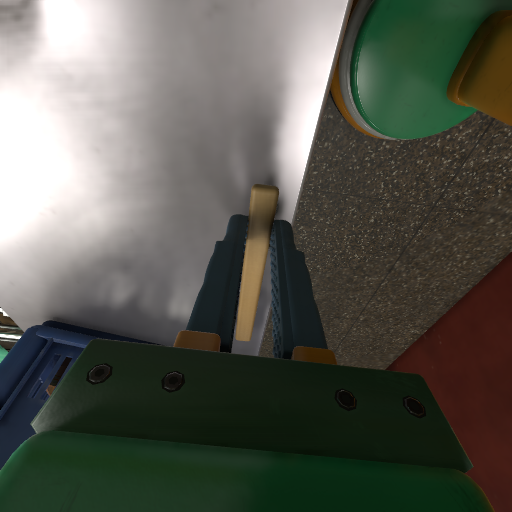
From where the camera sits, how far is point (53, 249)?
0.703ft

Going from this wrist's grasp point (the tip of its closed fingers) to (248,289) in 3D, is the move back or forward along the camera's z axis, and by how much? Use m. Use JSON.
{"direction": "forward", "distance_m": 0.037}

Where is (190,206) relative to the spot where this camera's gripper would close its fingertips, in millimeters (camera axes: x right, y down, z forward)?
(-47, -17, 11)

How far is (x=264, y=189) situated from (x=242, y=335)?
157 millimetres

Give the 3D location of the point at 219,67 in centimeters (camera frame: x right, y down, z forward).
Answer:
(-1.7, -9.0, 12.4)

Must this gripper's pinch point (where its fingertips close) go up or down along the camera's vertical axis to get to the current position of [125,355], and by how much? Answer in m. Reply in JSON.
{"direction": "down", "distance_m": 0.039}

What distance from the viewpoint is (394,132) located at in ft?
2.154

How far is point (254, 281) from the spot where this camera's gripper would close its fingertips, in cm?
4.7

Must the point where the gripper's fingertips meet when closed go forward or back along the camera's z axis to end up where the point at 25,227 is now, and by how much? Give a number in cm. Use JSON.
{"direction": "forward", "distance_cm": 3.2}

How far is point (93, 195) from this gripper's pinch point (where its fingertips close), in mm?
115

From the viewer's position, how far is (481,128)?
81.9 cm

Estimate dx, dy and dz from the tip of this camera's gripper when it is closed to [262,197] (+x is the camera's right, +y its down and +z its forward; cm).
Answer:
(0.1, -1.6, -2.0)

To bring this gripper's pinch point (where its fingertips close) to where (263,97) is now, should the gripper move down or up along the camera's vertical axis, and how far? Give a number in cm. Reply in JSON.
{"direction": "up", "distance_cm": 6.3}

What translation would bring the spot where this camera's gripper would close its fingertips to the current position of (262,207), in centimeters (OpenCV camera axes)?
(0.1, -1.1, -1.5)

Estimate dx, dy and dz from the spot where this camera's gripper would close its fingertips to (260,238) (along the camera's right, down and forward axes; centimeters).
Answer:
(0.1, 0.6, 0.1)

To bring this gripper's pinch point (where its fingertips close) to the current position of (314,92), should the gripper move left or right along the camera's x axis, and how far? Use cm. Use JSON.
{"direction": "right", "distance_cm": 2.7}

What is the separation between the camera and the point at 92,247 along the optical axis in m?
0.210

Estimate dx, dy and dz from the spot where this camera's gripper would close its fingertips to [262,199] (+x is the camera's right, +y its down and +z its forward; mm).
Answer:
(1, -15, -19)
